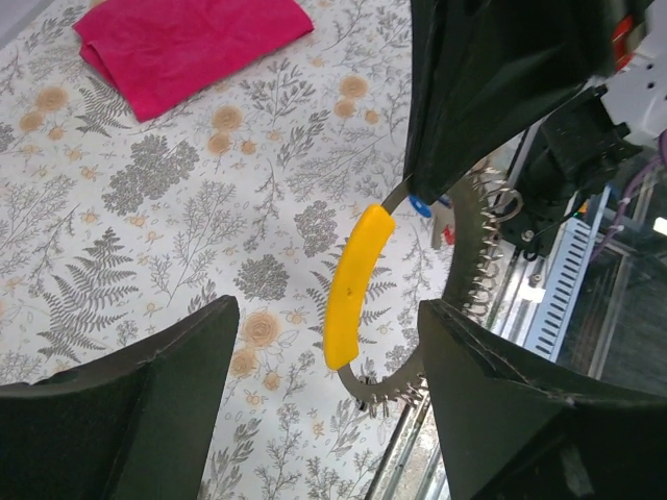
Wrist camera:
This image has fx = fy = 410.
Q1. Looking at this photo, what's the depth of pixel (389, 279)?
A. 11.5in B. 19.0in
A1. B

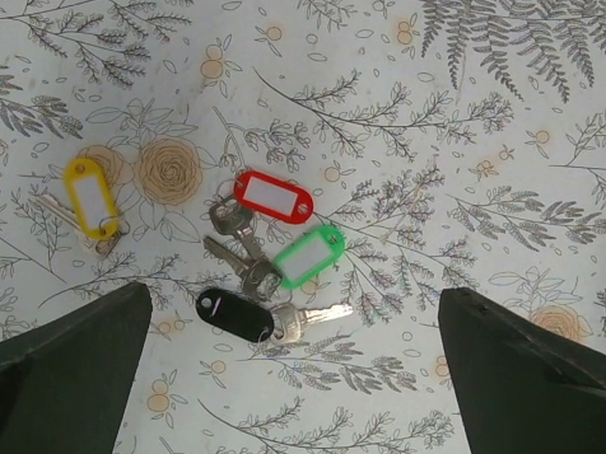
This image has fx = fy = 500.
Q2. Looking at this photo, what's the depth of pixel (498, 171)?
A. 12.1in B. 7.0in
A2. A

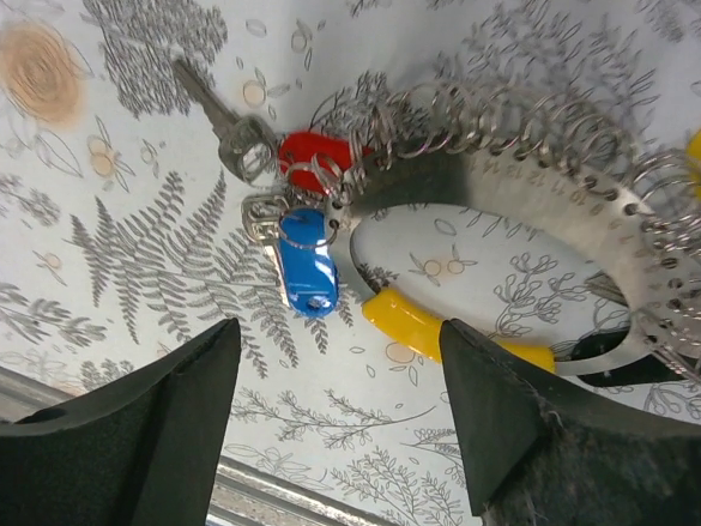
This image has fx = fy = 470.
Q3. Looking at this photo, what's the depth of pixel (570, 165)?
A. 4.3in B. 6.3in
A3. B

